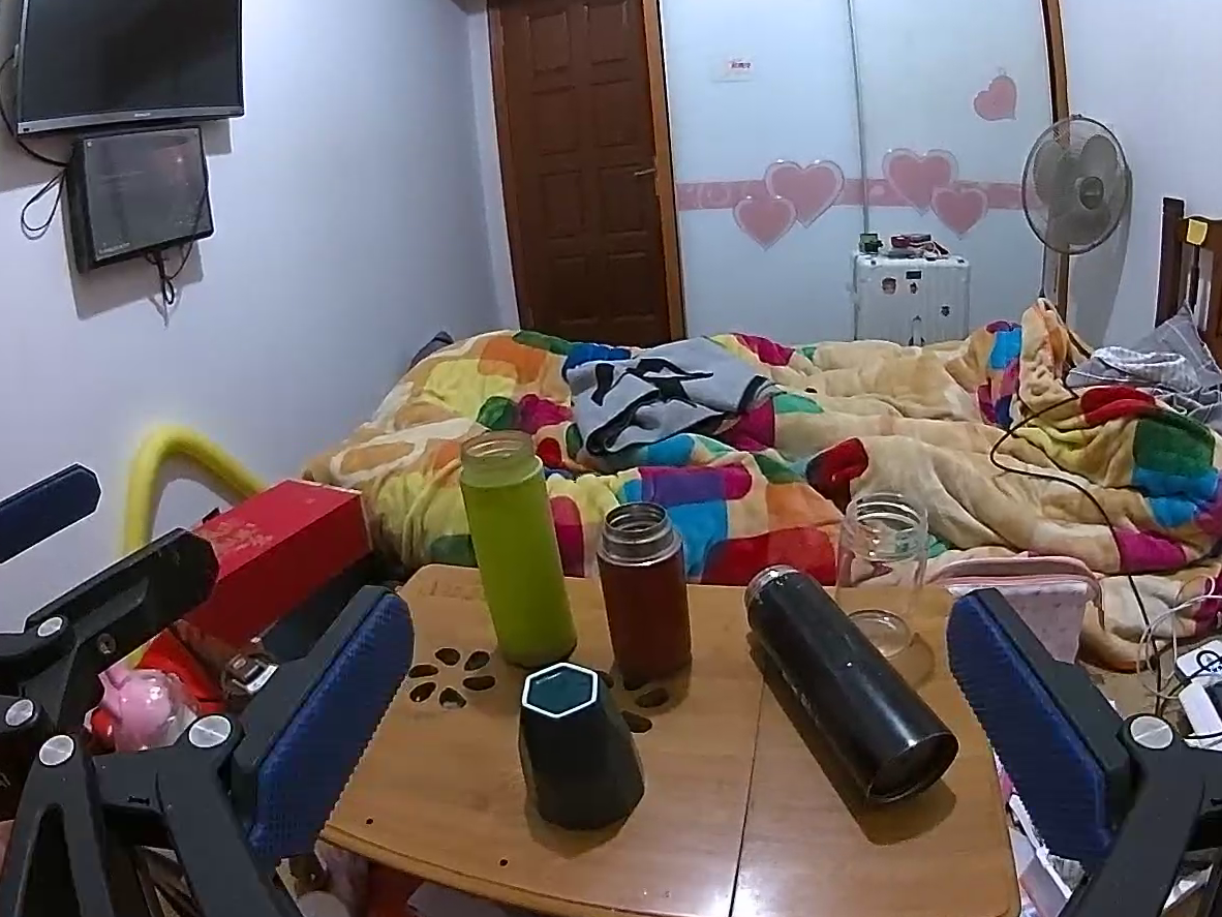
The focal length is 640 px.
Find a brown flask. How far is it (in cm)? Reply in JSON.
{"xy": [645, 595], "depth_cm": 43.0}
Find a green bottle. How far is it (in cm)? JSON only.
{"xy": [516, 549], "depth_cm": 44.3}
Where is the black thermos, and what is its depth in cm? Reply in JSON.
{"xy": [850, 683], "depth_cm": 35.9}
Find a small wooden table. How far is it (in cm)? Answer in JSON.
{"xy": [855, 859], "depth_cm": 29.1}
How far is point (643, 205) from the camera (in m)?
2.98
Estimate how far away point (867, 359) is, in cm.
134.8
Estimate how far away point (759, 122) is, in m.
2.20
